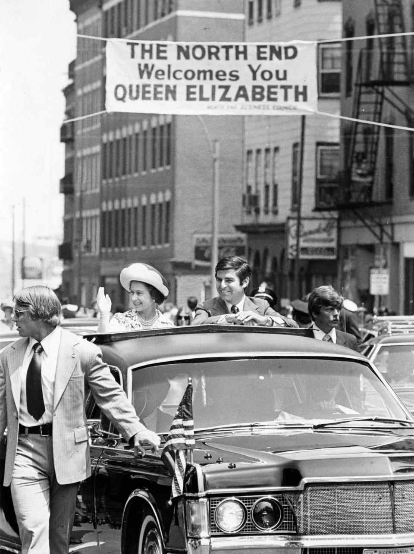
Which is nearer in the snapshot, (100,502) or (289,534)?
(289,534)

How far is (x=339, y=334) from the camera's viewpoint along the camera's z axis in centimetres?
1020

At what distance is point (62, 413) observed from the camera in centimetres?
686

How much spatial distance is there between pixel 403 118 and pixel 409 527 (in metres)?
35.8

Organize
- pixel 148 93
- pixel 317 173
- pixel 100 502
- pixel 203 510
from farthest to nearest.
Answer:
1. pixel 317 173
2. pixel 148 93
3. pixel 100 502
4. pixel 203 510

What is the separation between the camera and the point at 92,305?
35375mm

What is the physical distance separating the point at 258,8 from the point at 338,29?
6.95 m

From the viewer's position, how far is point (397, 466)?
248 inches

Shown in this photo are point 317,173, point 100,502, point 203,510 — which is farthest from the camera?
point 317,173

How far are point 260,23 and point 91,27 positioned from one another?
2007 cm

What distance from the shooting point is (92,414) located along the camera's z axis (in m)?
7.97

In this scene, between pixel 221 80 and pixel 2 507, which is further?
pixel 221 80

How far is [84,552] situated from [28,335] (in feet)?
4.37

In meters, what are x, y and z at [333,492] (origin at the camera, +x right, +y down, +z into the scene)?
(0.54, 0.92, 6.26)

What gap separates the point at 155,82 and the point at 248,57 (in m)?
1.20

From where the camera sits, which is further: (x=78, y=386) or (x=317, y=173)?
(x=317, y=173)

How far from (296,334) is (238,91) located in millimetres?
9582

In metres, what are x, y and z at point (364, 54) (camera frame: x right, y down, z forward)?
(4.87, -6.87, 45.12)

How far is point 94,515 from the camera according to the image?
7438mm

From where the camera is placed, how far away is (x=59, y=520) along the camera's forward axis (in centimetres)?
699

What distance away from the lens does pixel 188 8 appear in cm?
6881

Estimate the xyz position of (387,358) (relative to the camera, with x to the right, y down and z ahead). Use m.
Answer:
(1.76, 0.80, 14.23)

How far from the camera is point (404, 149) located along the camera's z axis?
1650 inches
